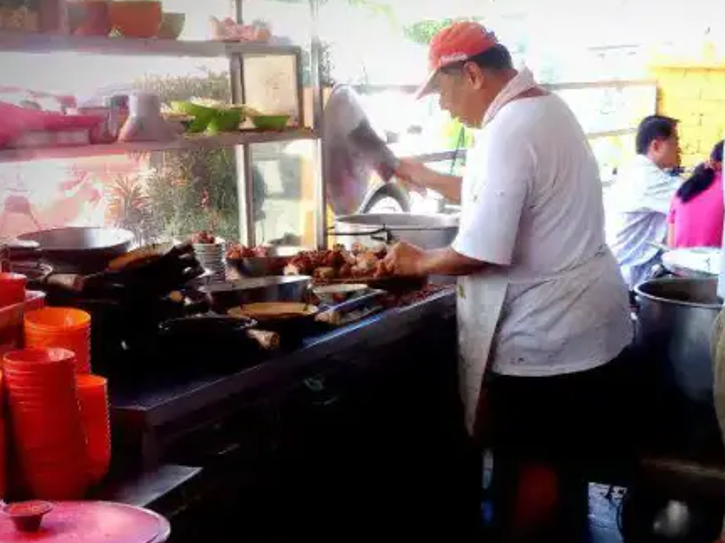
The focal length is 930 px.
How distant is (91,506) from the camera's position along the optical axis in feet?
4.40

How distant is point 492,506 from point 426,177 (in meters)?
1.52

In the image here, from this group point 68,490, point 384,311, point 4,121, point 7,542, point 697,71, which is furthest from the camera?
point 697,71

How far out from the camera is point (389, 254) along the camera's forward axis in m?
3.18

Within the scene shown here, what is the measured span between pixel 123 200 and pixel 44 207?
3.05 ft

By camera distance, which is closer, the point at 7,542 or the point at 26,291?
the point at 7,542

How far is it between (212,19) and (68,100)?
2.65 ft

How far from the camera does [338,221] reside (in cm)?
372

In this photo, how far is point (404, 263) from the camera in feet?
10.3

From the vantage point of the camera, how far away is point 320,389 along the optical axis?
2.81 m

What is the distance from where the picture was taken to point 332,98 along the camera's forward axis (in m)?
3.76

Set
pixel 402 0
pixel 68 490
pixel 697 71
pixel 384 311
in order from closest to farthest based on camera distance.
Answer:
pixel 68 490
pixel 384 311
pixel 402 0
pixel 697 71

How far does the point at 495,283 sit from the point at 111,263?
122 centimetres

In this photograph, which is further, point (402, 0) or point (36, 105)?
point (402, 0)

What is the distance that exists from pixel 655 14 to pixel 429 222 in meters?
7.27

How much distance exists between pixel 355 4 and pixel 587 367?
4.10 m

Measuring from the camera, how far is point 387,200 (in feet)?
13.4

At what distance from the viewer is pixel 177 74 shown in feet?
16.9

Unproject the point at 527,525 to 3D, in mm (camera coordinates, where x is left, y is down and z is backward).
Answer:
(-546, 843, -3088)

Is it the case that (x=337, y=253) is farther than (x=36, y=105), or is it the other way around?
(x=337, y=253)

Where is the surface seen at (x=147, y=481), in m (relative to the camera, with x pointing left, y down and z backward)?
(0.45, 0.44, -1.93)

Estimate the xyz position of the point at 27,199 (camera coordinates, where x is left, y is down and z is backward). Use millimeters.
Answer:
(1272, -275, -3510)

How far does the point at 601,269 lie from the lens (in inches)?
117
